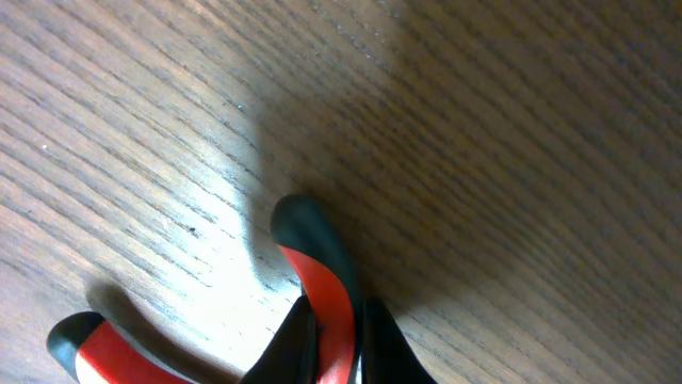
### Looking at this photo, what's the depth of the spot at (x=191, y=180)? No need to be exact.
0.09 meters

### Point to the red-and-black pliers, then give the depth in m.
(x=313, y=266), 0.08 meters

